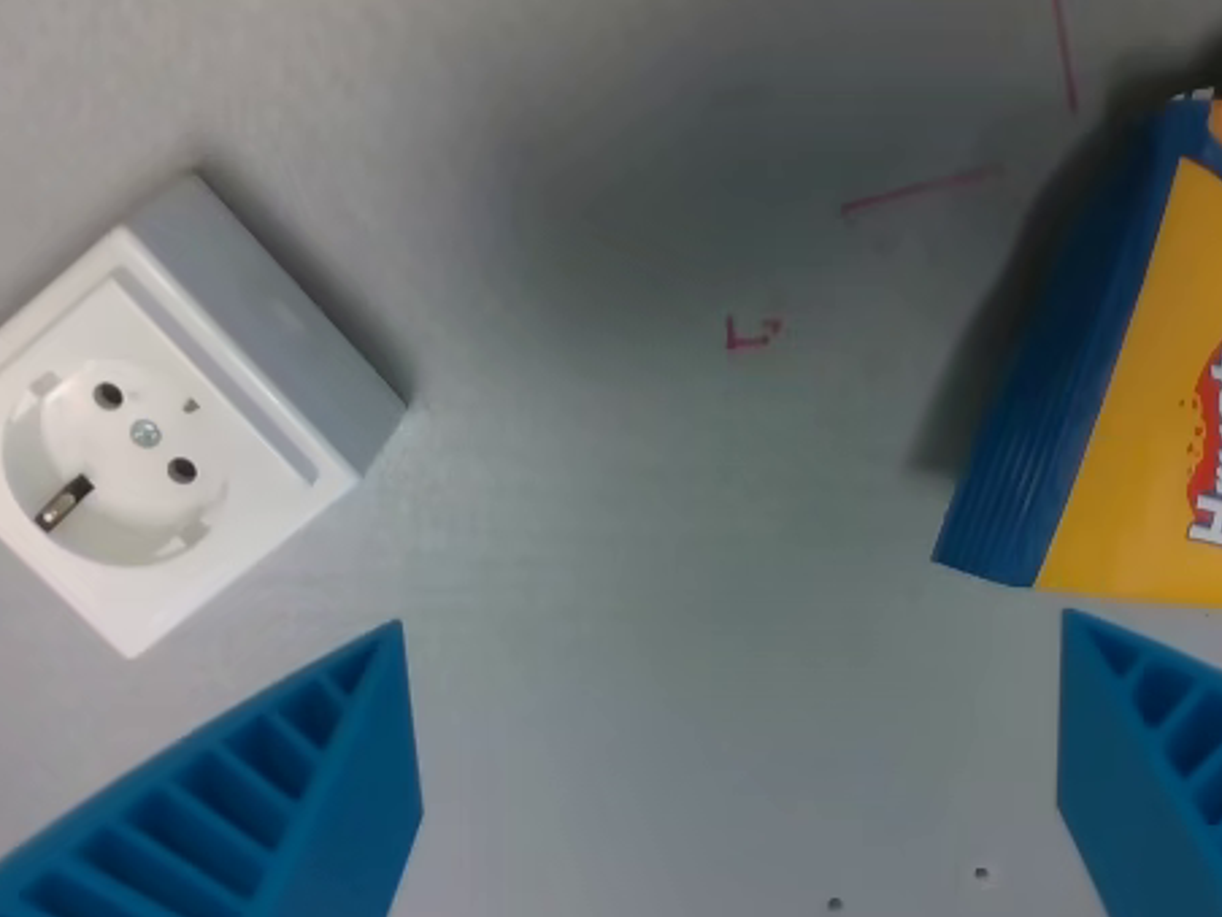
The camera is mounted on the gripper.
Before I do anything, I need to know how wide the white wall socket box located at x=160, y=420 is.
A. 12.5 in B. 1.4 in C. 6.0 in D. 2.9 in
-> D
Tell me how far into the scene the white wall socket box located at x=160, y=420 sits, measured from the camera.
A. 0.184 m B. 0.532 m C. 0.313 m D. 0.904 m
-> C
